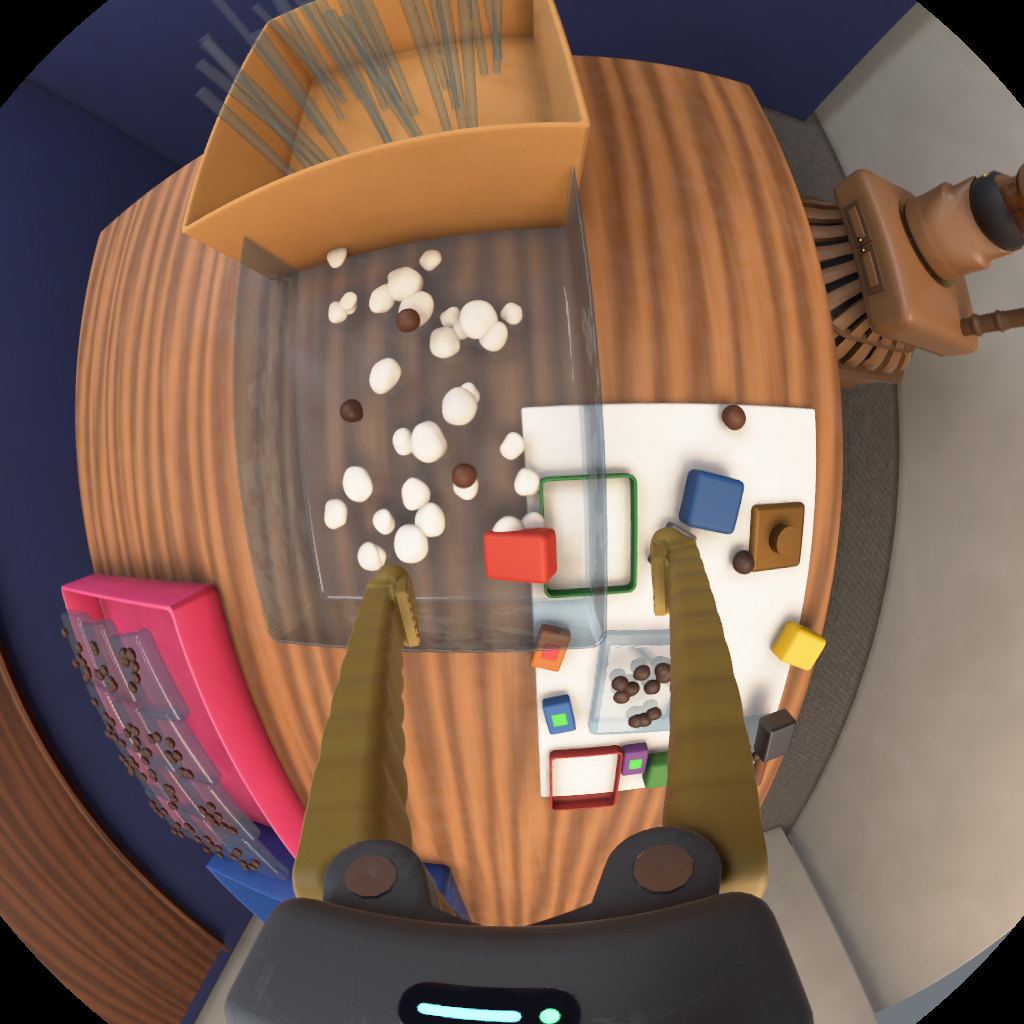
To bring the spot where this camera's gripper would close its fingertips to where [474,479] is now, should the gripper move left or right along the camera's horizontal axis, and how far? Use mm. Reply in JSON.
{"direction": "left", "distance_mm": 49}

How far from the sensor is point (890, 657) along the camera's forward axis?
1067mm

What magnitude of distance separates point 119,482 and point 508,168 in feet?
2.73

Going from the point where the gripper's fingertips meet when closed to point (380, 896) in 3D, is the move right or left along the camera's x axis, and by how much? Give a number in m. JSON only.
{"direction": "left", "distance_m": 0.032}

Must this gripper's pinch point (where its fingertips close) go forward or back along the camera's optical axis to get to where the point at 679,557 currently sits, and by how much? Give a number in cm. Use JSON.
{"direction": "back", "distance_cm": 4.6}

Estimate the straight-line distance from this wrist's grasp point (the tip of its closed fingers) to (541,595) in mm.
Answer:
245

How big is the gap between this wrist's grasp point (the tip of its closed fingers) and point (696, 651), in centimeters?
13.6

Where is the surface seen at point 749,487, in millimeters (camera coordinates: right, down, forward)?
(297, -31, 430)

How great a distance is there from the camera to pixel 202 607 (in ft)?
1.51

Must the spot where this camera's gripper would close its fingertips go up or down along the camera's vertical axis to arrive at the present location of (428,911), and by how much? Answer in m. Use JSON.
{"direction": "down", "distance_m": 0.018}

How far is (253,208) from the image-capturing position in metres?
0.25

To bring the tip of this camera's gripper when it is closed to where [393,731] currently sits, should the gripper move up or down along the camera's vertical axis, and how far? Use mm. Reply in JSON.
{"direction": "down", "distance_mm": 27}

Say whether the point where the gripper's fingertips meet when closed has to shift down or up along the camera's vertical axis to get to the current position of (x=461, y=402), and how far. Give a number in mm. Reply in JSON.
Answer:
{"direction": "up", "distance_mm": 155}

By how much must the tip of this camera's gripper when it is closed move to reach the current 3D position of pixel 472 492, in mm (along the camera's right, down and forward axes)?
(-55, -61, 196)

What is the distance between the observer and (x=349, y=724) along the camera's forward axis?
89 millimetres

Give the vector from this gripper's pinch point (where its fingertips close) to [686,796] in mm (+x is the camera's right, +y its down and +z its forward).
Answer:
(20, 12, -176)

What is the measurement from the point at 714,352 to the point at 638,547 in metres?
0.26

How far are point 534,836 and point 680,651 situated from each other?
2.401 ft

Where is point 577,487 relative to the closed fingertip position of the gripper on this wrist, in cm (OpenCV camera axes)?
(6.3, -6.8, 21.2)

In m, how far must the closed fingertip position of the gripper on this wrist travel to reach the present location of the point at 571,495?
0.23
